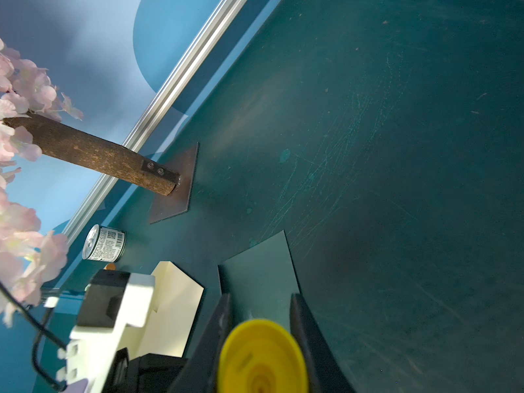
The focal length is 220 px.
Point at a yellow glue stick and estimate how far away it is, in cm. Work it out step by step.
Pixel: (262, 353)
Edge pixels: (220, 355), (303, 355)
Span in the image = 303 - 220 = 83 px
Real span ≈ 2.5 cm
Depth = focal length * real span / span in the image = 220 * 2.5 / 83 = 6.6 cm
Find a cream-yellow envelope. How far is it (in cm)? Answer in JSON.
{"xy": [174, 306], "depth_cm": 33.8}
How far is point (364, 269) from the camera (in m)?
0.197
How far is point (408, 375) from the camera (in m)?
0.157
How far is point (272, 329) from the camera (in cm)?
7.2
